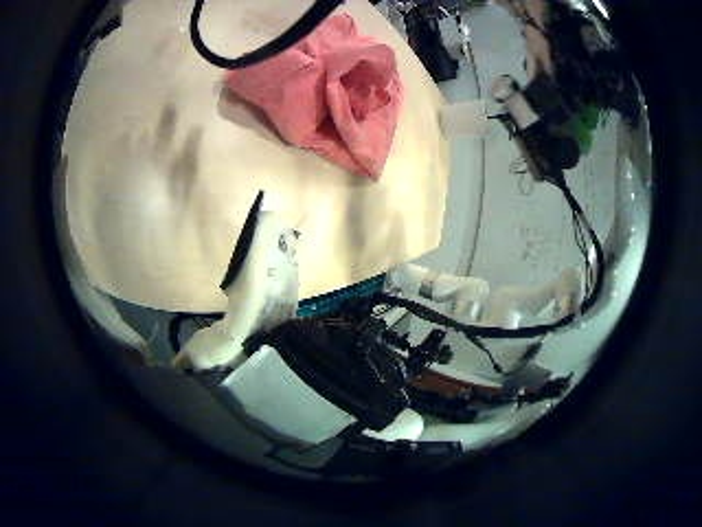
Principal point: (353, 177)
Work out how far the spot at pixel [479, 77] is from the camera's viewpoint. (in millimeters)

Roughly 1068 millimeters.

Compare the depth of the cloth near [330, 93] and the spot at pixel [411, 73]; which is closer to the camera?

Pretty sure it's the cloth near [330, 93].

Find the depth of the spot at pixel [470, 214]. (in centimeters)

Somewhere near 102.3 centimeters.

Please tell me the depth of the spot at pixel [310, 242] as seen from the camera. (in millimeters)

It's 262 millimeters away.

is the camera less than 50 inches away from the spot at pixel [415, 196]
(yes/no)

Yes.

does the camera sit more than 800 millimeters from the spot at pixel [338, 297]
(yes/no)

No.

